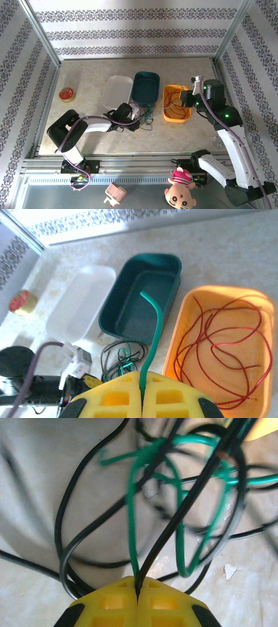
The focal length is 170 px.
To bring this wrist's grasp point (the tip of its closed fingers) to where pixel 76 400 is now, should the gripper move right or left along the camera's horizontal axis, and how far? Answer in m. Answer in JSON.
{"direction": "left", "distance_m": 0.024}

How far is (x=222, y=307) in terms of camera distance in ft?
1.244

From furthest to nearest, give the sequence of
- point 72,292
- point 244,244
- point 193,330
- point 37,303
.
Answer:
point 37,303 → point 72,292 → point 244,244 → point 193,330

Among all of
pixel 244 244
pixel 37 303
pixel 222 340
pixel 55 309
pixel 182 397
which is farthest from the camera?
pixel 37 303

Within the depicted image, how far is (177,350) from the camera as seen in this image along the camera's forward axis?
1.158 feet

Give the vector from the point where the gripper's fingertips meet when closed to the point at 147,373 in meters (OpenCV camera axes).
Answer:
(0.003, -0.007, -0.009)

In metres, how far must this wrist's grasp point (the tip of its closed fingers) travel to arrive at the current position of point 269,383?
0.258

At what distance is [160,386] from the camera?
73mm

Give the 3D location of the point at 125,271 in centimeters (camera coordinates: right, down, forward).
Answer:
(-3.9, -12.3, 48.0)

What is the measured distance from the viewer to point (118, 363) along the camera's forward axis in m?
0.423

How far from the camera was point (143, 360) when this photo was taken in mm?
406

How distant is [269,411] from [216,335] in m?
0.158

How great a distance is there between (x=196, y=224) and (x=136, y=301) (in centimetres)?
31.6

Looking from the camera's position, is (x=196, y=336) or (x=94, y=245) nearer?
(x=196, y=336)

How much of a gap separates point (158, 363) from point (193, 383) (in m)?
0.086

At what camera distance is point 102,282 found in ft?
1.850

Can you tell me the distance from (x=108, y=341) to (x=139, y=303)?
0.135 metres

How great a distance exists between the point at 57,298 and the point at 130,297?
30.3cm

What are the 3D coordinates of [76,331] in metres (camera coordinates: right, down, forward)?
(-0.191, 0.048, 0.518)

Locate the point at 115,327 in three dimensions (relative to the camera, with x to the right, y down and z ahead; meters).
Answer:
(-0.064, 0.033, 0.471)

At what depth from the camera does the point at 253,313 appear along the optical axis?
35.6cm

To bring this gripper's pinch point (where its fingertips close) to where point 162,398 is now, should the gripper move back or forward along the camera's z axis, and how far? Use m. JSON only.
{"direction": "back", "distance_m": 0.021}

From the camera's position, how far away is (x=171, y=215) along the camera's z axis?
563 mm

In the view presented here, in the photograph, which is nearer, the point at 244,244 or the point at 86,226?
the point at 244,244

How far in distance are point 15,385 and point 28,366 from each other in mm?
32

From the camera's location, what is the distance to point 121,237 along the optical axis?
64.7cm

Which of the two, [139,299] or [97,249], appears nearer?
[139,299]
